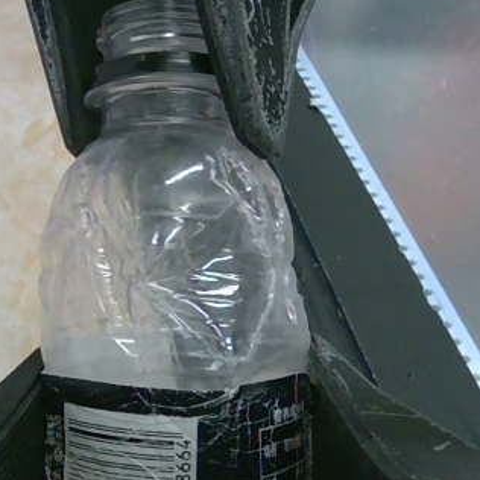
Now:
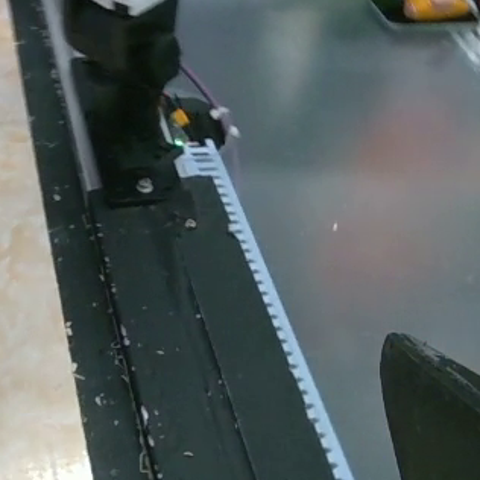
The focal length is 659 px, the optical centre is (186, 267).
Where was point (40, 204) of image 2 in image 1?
hidden
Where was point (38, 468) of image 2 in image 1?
hidden
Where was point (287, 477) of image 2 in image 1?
[411, 372]
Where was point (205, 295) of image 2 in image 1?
[289, 171]
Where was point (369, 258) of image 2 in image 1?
out of view
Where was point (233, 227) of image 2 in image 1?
[315, 101]
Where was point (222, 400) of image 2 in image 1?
[320, 285]
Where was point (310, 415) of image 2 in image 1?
[431, 302]
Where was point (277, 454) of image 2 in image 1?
[395, 346]
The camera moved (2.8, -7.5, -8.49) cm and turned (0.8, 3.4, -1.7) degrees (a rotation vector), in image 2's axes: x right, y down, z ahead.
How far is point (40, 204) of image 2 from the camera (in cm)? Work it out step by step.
In image 1: hidden, so can't triangulate
Depth: about 54.1 cm
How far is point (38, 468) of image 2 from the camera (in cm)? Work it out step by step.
In image 1: hidden, so can't triangulate
Depth: about 40.6 cm
